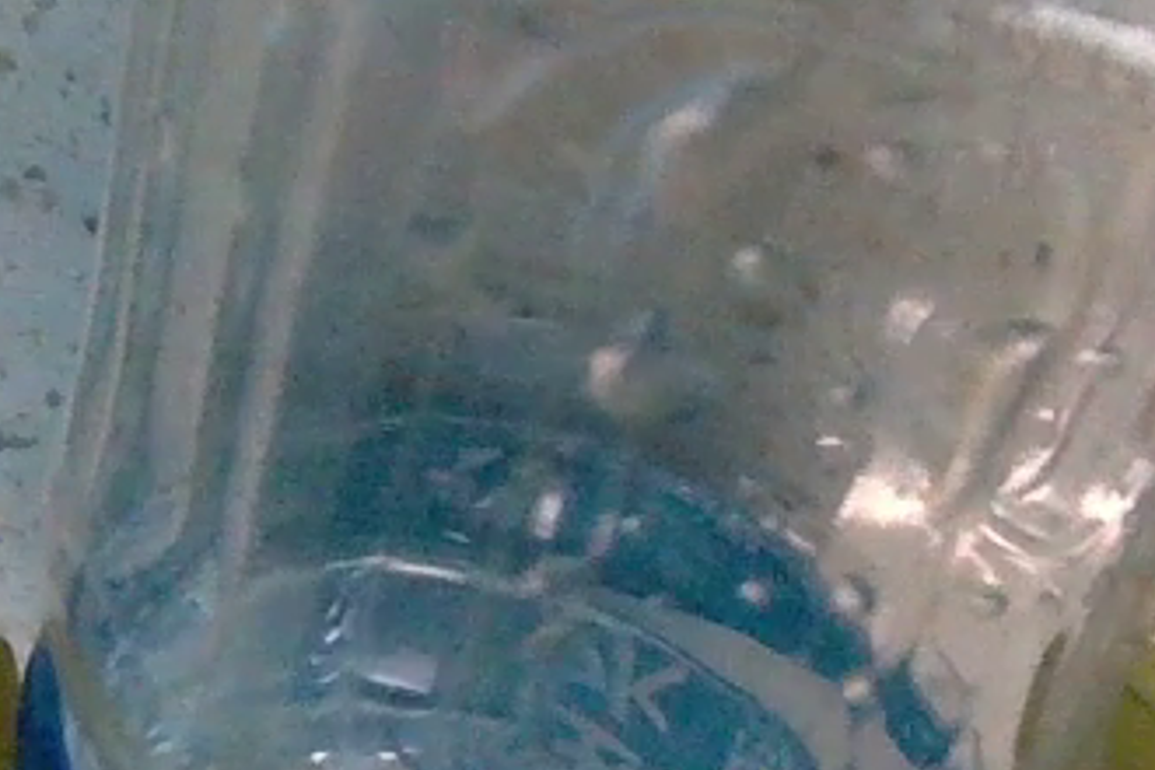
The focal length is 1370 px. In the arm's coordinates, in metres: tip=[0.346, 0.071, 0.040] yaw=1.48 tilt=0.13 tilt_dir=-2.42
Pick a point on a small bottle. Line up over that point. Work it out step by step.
Small bottle: at (789, 173)
Spot straight below the gripper: (525, 705)
Gap right in the picture ≈ 0.017 m
Gap up in the picture ≈ 0.030 m
Picture right, in the arm's axes = (cos(yaw), sin(yaw)) = (cos(1.48), sin(1.48)) = (0.091, 0.996)
Picture up, in the arm's axes = (-sin(yaw), cos(yaw)) = (-0.996, 0.091)
Move = gap right × picture right + gap up × picture up = 0.017 × (0.091, 0.996) + 0.030 × (-0.996, 0.091) = (-0.028, 0.020) m
Goal = tip + move = (0.346, 0.071) + (-0.028, 0.020) = (0.318, 0.091) m
Length of the move = √((-0.028)² + 0.020²) = 0.034 m
Already lined up (within 0.02 m)? 0.034 ≥ 0.02, so no
